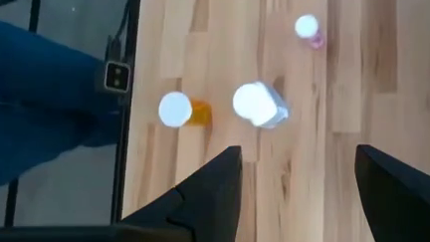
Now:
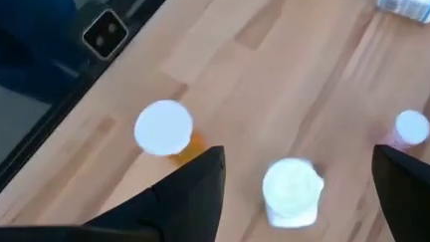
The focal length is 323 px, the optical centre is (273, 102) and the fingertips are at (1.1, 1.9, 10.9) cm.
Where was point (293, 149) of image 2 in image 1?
[259, 77]
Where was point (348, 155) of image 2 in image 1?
[294, 61]
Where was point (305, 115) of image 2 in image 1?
[256, 51]
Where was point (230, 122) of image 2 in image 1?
[216, 83]
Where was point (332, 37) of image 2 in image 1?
out of view
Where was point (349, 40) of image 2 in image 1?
out of view
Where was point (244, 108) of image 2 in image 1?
[219, 70]
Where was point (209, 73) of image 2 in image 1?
[188, 61]
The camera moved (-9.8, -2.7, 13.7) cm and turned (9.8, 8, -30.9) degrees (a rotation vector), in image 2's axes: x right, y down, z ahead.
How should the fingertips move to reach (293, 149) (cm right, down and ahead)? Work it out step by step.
Match in image 1: (259, 77)
Lens distortion: small
Without the rotation = (259, 77) rotated by (-9.8, -8, 30.9) degrees = (216, 114)
Parallax in x = 216 - 293 = -77 px
Pixels from centre = 216 - 273 = -57 px
Depth = (focal length · move right - pixels from centre · move ahead) / parallax = (323 · (-9.8) - (-57) · 13.7) / (-77) = (-3165.4 - (-780.9)) / (-77) = -2384.5 / (-77) = 31.0 cm
Right of the camera = (x - centre x) · depth / focal length = (293 - 273) · 31.0 / 323 = 1.9 cm
Down from the camera = (y - centre y) · depth / focal length = (149 - 102) · 31.0 / 323 = 4.5 cm
Offset = (right, down, depth) - fingertips = (1.9, 4.5, 31.0) - (1.1, 1.9, 10.9) = (0.8, 2.6, 20.1) cm
If I closed now, would that point be between the fingertips? no
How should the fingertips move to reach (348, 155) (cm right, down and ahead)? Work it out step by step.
Match in image 1: (294, 61)
Lens distortion: small
Without the rotation = (294, 61) rotated by (-9.8, -8, 30.9) degrees = (254, 119)
Parallax in x = 254 - 348 = -94 px
Pixels from centre = 254 - 273 = -19 px
Depth = (focal length · move right - pixels from centre · move ahead) / parallax = (323 · (-9.8) - (-19) · 13.7) / (-94) = (-3165.4 - (-260.3)) / (-94) = -2905.1 / (-94) = 30.9 cm
Right of the camera ≈ 7.3 cm
Down from the camera ≈ 5.2 cm
Offset = (right, down, depth) - fingertips = (7.3, 5.2, 30.9) - (1.1, 1.9, 10.9) = (6.2, 3.3, 20.0) cm
If I closed now, would that point be between the fingertips? no
